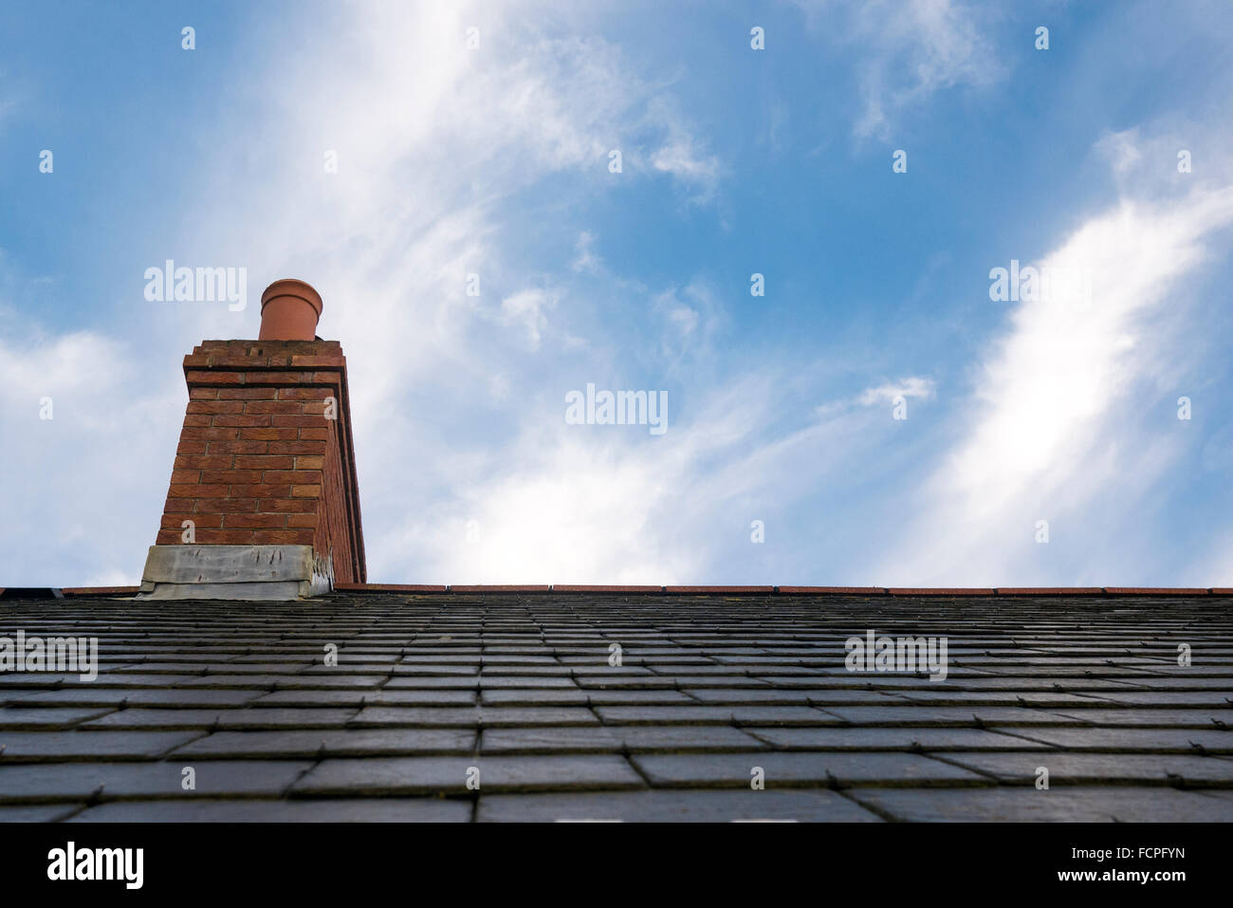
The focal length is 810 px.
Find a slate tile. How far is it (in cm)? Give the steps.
Pixel: (676, 808)
Opposite edges: (480, 808), (875, 816)
Span in pixels = sqrt((875 - 480)^2 + (816 - 808)^2) = 395 px
True span ≈ 27.0 cm
Distance from the camera = focal length * true span / span in pixels = 810 * 27.0 / 395 = 55.4 cm
